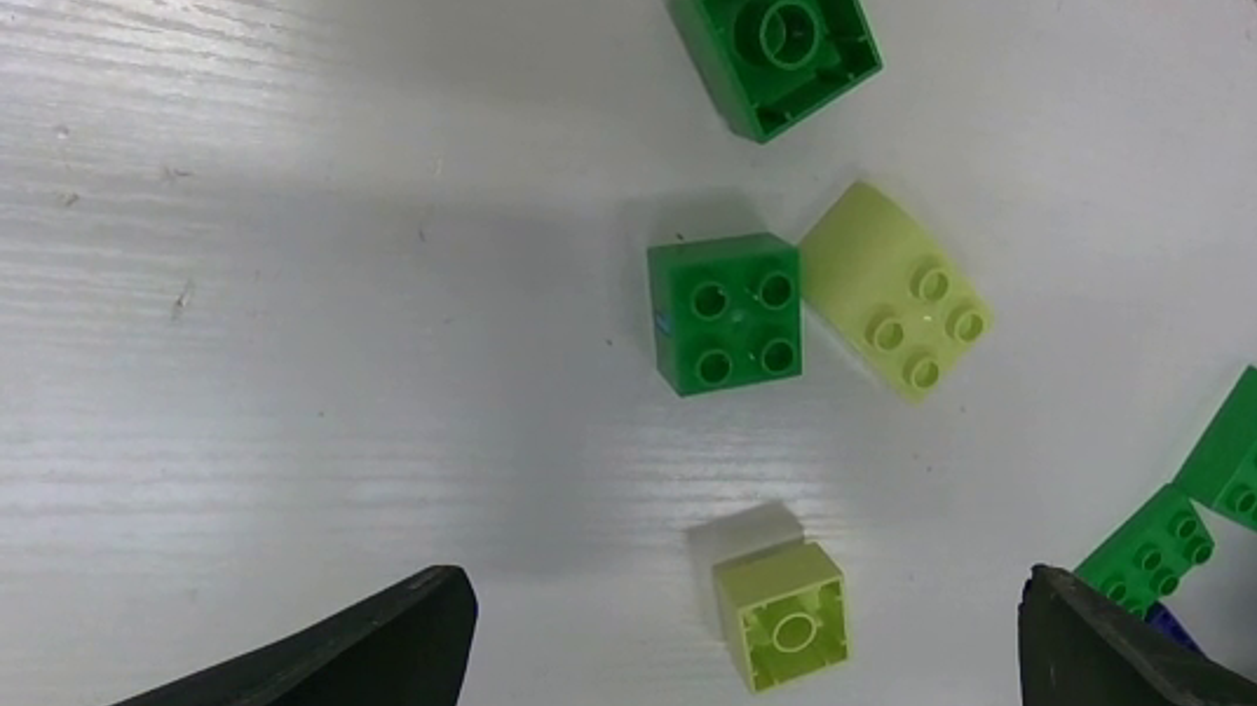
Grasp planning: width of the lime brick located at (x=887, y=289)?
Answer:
31 millimeters.
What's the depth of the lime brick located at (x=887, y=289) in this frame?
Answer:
223 millimeters.
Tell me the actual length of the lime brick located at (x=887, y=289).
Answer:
50 millimeters.
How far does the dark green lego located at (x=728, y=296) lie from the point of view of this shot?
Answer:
204 millimeters.
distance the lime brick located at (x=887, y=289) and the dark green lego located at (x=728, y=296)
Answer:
43 millimeters.
